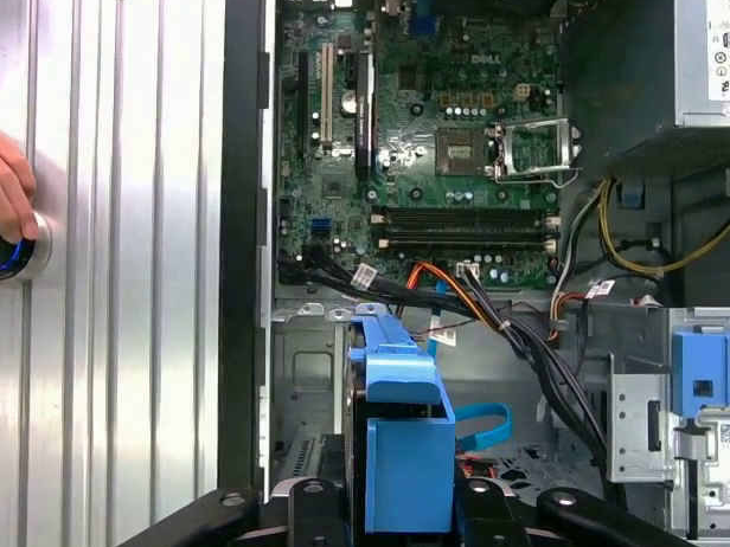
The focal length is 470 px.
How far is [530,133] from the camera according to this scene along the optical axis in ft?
1.359

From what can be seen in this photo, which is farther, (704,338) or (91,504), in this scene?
(91,504)

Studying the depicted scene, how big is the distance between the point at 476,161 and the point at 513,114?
0.055 meters

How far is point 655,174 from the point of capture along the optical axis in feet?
1.278

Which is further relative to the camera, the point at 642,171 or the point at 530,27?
the point at 530,27

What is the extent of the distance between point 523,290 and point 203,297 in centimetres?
28.8

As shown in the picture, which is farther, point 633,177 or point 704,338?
point 633,177

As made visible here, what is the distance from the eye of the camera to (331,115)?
15.63 inches

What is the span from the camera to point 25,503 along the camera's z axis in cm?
41.3

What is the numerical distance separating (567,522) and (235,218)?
0.203 metres

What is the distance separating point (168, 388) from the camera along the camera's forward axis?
42.1 centimetres

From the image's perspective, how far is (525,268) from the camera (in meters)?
0.412

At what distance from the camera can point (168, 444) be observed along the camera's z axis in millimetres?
419

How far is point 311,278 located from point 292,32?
0.226m

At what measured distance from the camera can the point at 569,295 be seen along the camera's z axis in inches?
15.27

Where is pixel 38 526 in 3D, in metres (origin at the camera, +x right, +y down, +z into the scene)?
(-0.294, 0.228, 0.413)

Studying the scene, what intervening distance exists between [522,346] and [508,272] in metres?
0.083

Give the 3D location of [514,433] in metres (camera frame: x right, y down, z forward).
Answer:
(0.135, 0.145, 0.423)

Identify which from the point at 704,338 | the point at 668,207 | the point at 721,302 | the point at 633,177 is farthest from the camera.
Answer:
the point at 668,207

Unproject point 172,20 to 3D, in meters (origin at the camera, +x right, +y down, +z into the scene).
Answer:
(-0.179, -0.236, 0.432)

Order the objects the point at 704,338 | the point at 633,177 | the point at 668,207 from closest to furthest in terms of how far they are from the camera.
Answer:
the point at 704,338 → the point at 633,177 → the point at 668,207

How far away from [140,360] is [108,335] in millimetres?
37

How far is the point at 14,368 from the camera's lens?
417 millimetres
